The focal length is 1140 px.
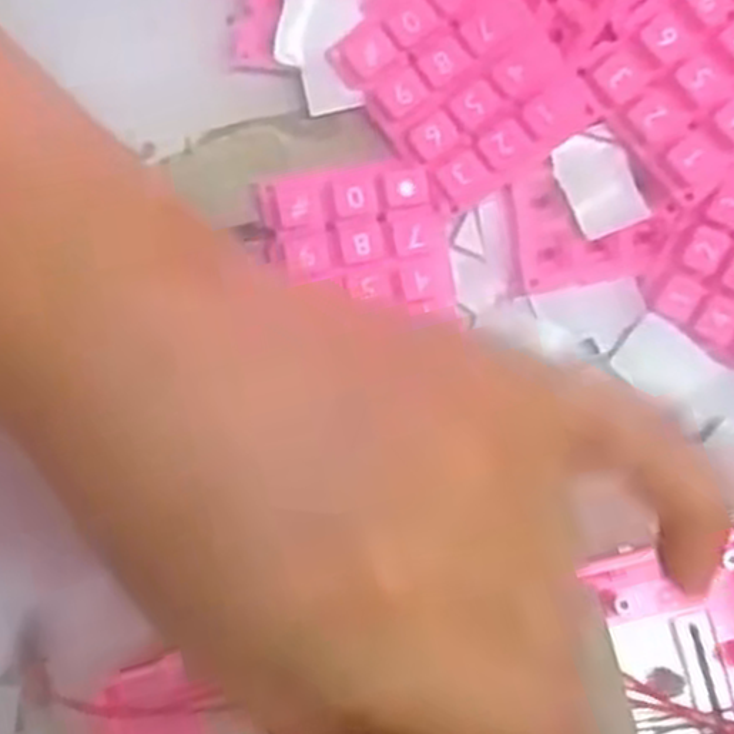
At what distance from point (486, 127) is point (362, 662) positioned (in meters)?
0.180

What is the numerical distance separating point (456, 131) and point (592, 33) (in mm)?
44

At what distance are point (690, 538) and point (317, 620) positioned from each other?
0.083 metres

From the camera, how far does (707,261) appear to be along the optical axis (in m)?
0.317

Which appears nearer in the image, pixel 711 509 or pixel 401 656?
pixel 401 656

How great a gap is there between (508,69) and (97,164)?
131mm

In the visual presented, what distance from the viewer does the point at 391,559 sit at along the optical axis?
167 millimetres

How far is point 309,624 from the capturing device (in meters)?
0.169

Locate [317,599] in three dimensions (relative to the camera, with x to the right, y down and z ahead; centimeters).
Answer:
(-0.7, 3.4, 16.6)

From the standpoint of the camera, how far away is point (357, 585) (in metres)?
0.164

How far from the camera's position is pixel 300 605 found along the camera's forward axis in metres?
0.168

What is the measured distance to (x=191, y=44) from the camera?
0.331m

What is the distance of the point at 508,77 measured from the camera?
0.302 m

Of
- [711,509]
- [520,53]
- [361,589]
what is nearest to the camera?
[361,589]

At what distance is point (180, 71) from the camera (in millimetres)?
329

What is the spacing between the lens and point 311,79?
0.320 metres

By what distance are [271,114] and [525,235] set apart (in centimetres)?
8.1

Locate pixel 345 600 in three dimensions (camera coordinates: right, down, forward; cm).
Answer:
(-0.3, 3.4, 16.6)

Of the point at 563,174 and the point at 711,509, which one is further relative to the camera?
the point at 563,174

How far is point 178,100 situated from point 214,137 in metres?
0.016

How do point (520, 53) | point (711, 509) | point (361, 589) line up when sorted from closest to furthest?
point (361, 589)
point (711, 509)
point (520, 53)

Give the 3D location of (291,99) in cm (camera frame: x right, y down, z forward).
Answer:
(-2.2, -7.8, 32.7)

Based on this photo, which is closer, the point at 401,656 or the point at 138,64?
the point at 401,656
